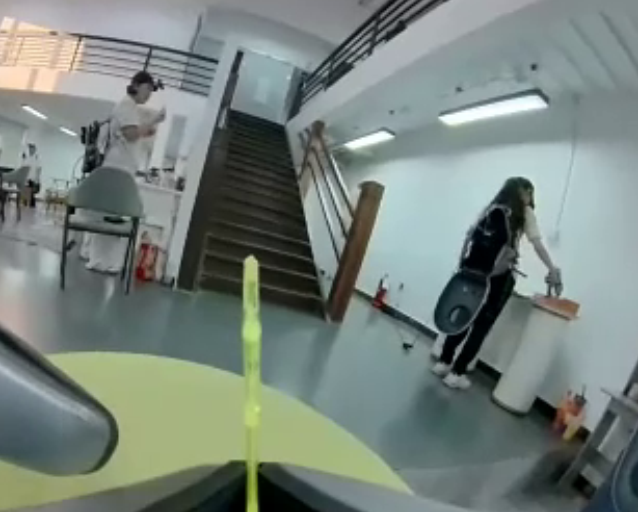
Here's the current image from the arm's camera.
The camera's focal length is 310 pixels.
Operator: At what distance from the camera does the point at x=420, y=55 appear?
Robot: 2435 mm, roughly.
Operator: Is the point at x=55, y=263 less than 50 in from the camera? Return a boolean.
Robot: false
